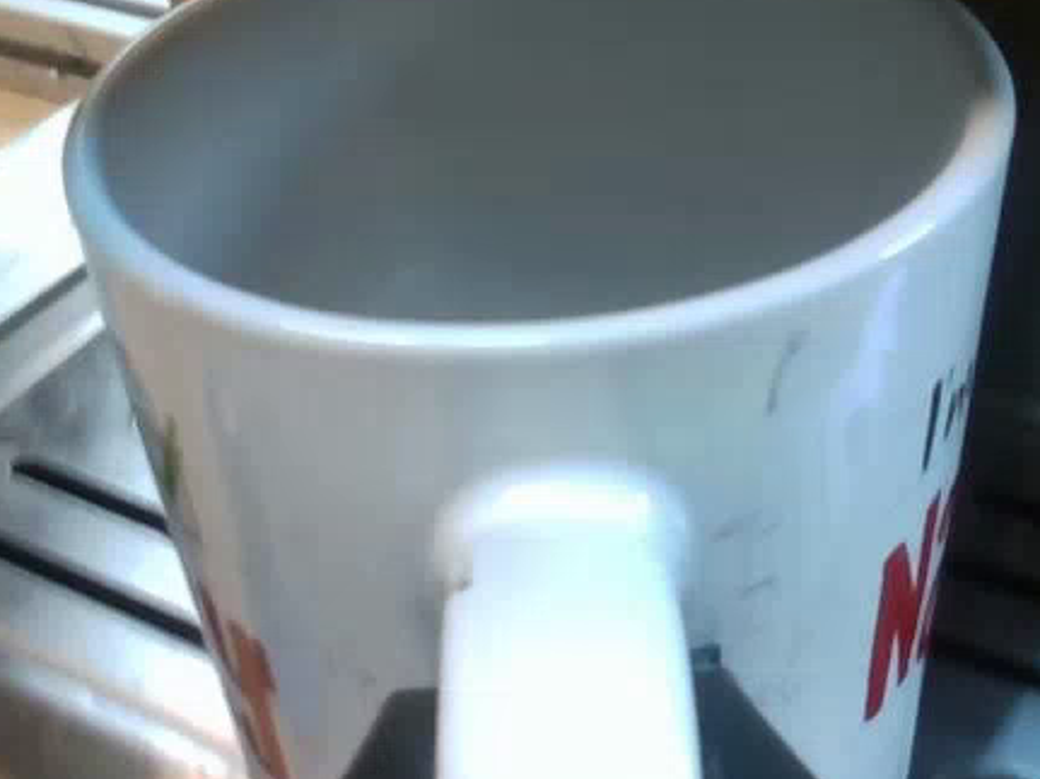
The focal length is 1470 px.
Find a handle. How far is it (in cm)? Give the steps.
Pixel: (568, 734)
Edges: (437, 735), (696, 735)
Size in the image = 696 − 437 = 259 px
True size ≈ 1.6 cm
Distance = focal length × true size ÷ size in the image = 1470 × 1.6 ÷ 259 = 9.1 cm
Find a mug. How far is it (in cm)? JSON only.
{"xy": [541, 252], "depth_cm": 17.3}
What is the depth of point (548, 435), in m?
0.11
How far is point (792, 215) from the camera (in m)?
0.16
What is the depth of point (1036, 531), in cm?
21.9
